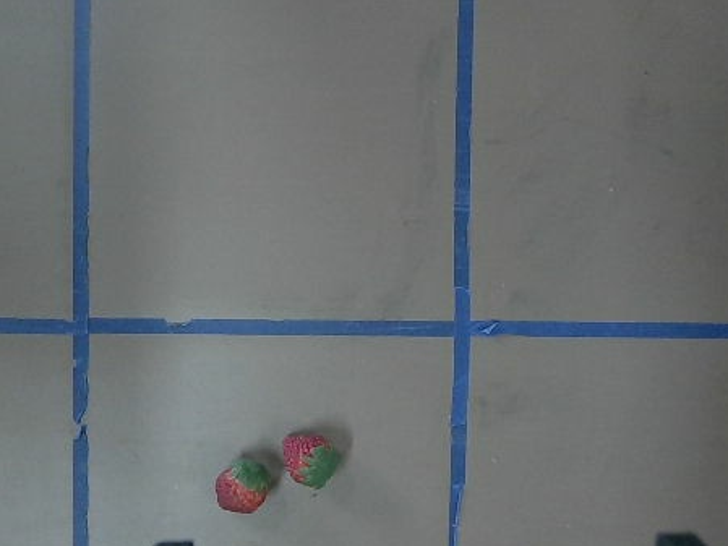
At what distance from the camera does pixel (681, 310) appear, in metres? 0.481 m
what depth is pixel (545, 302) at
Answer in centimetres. 48.1 cm
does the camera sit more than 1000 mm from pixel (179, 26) No
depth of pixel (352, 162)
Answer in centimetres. 47.7 cm
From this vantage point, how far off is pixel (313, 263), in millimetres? 480 mm
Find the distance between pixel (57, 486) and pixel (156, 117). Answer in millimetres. 246 mm
